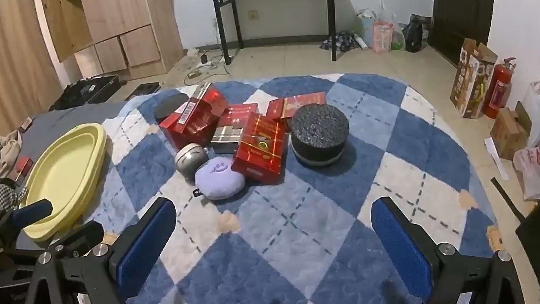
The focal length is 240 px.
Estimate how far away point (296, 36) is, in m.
2.023
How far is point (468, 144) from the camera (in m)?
0.870
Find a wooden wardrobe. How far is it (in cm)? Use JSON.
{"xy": [128, 37], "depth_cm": 165.8}
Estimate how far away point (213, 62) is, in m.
1.870
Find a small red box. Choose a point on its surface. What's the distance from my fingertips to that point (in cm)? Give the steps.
Where the fingertips would meet: pixel (275, 197), depth ≈ 12.9 cm
Small red box: pixel (258, 153), depth ≈ 30.2 cm
Ahead = object depth - fingertip depth = 30.2 - 12.9 = 17.3 cm
Right of the fingertips ≈ -1.9 cm
Down from the fingertips ≈ -0.9 cm
Straight-line distance = √(ahead² + right² + down²) = √(17.3² + (-1.9)² + (-0.9)²) = 17.4 cm
